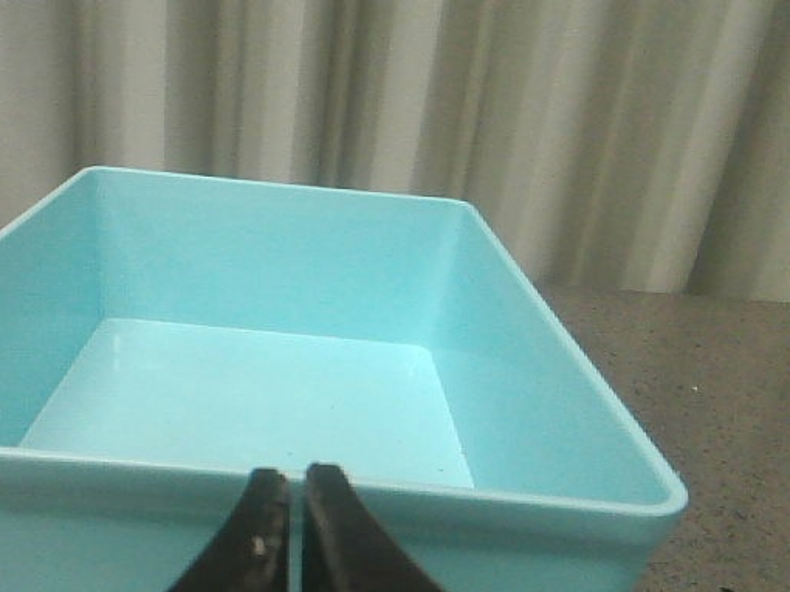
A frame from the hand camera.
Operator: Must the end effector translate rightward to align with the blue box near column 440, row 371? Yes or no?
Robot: Yes
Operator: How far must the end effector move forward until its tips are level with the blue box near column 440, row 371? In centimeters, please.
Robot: Roughly 33.5 cm
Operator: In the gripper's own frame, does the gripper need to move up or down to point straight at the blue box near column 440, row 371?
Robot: Down
